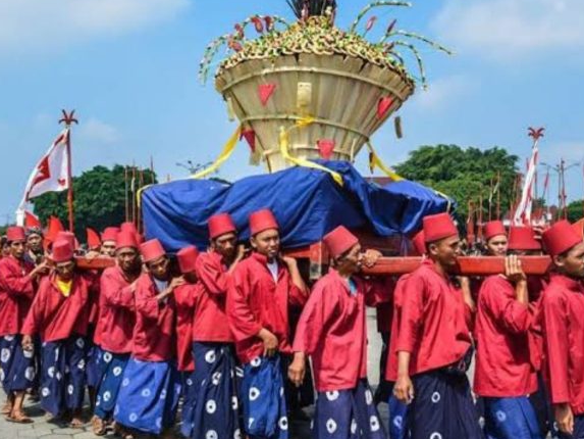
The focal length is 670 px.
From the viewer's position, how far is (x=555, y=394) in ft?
12.2

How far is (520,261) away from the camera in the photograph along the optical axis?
3.99 metres

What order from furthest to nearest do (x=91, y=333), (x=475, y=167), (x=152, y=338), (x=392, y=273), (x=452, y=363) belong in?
(x=475, y=167) > (x=91, y=333) > (x=152, y=338) > (x=392, y=273) > (x=452, y=363)

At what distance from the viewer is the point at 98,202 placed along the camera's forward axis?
48.9m

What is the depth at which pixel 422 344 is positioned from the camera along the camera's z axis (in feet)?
13.3

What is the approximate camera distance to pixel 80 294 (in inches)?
259

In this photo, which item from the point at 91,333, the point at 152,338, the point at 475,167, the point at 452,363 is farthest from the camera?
the point at 475,167

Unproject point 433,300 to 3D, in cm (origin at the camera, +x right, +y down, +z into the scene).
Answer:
(85, 49, 402)

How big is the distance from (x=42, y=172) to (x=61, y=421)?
9.09 feet

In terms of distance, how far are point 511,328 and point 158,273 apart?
301 centimetres

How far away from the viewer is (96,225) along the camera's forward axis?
5007 cm

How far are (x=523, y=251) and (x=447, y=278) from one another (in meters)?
0.50

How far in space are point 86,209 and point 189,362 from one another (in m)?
45.6

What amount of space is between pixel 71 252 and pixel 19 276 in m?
0.83

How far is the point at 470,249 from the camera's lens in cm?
793

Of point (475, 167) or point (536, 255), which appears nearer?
point (536, 255)

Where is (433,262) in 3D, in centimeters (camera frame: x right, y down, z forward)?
(90, 27, 423)

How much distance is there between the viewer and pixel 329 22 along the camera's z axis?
6.40 meters

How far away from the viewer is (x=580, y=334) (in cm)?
381

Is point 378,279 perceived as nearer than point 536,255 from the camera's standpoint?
No

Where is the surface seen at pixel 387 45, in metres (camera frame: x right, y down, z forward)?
(0.91, -1.65, 6.33)

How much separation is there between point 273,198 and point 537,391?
2.46 metres

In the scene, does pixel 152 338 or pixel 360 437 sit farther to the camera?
pixel 152 338
